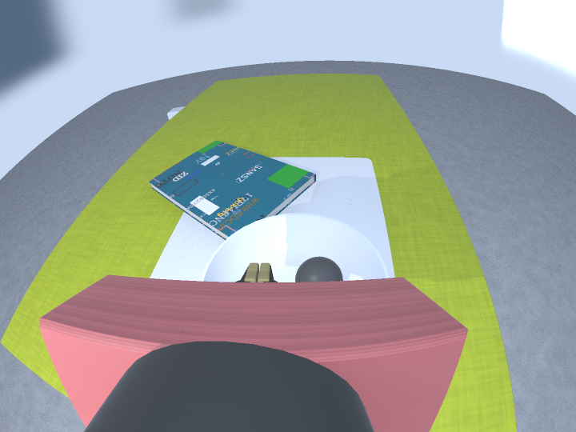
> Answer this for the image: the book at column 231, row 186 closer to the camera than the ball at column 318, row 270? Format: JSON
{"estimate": false}
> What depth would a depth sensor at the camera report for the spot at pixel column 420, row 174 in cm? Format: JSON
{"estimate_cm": 38.7}
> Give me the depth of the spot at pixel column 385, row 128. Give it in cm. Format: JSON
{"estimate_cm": 51.1}
